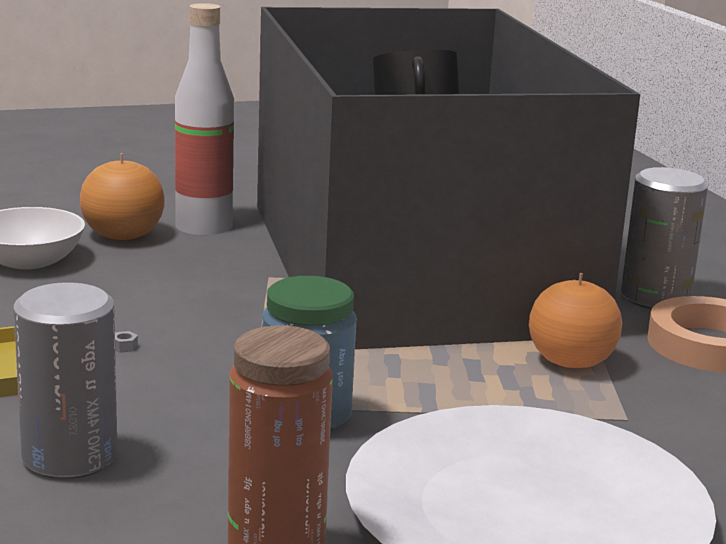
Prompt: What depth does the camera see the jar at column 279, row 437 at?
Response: From the viewpoint of this photo, the jar at column 279, row 437 is 0.778 m away.

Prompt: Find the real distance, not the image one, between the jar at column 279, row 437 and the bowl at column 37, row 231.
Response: The bowl at column 37, row 231 lies at a distance from the jar at column 279, row 437 of about 0.622 m.

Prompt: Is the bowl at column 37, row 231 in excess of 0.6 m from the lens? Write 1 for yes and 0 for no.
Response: 1

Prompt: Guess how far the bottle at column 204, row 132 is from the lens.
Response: In camera coordinates, the bottle at column 204, row 132 has a depth of 1.336 m.

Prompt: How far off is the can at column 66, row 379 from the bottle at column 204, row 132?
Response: distance from the bottle at column 204, row 132 to the can at column 66, row 379 is roughly 0.505 m

